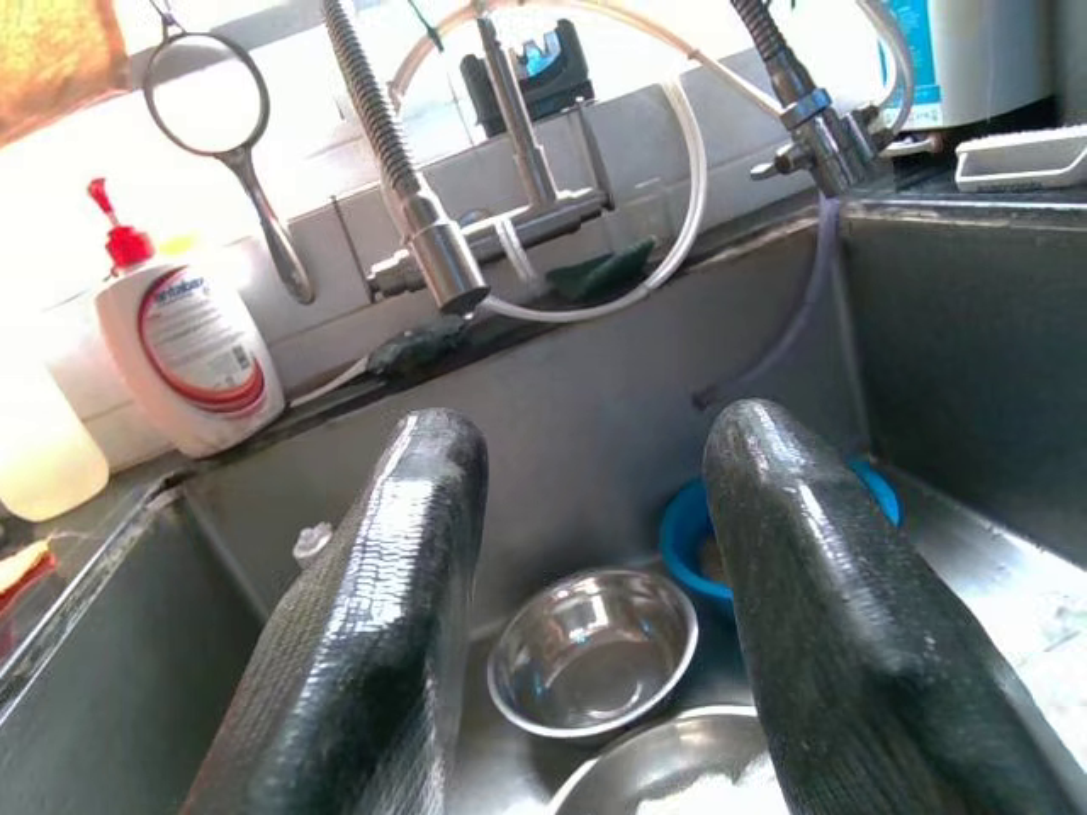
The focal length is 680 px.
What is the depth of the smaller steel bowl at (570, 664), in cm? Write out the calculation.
Physical span ~ 14.3 cm
Endpoints: (494, 703), (692, 604)
Span in pixels = sqrt((692 - 494)**2 + (703 - 604)**2) = 221 px
Depth = focal length * physical span / span in pixels = 680 * 14.3 / 221 = 44.0 cm
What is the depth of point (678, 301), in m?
0.490
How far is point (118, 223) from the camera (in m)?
0.441
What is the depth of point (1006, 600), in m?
0.392
